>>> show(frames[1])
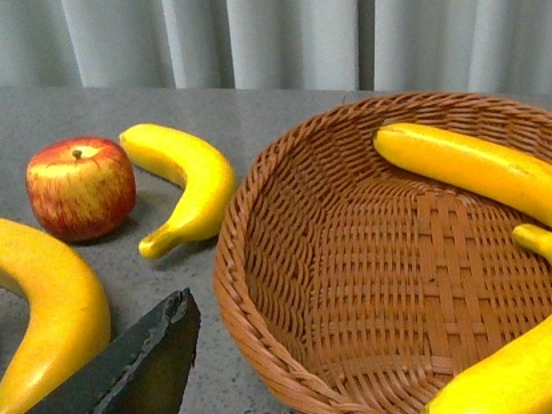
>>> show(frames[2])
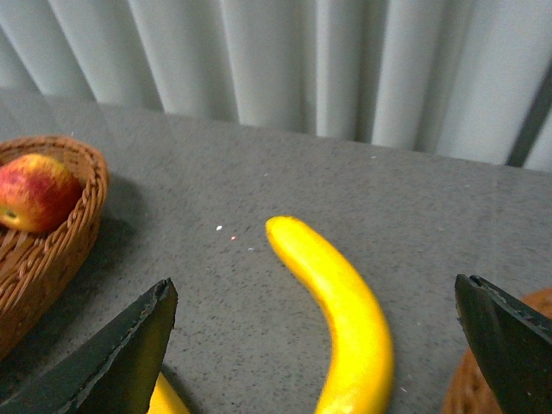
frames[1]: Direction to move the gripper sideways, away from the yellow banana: right.
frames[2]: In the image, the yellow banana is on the right.
